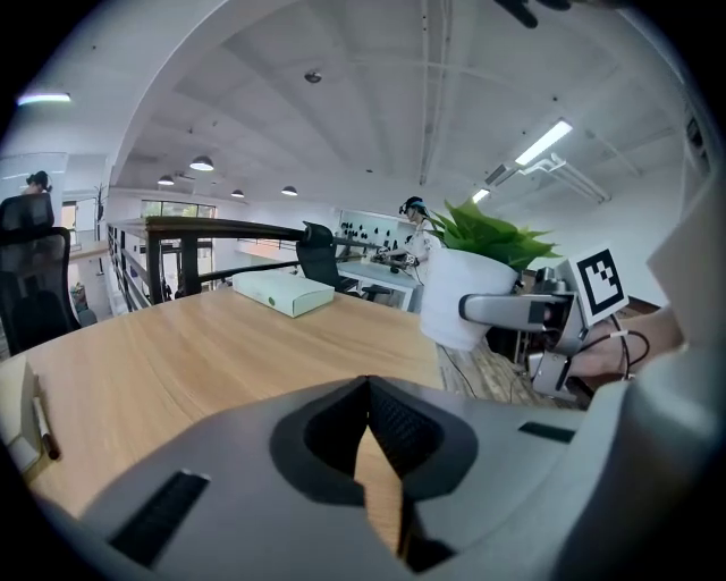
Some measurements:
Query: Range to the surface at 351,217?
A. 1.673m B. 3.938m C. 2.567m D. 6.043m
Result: D
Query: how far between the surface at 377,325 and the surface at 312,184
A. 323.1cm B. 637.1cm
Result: B
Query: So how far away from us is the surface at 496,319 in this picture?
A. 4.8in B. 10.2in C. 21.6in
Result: A
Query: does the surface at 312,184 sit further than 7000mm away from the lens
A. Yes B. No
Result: B
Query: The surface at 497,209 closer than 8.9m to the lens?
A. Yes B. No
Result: A
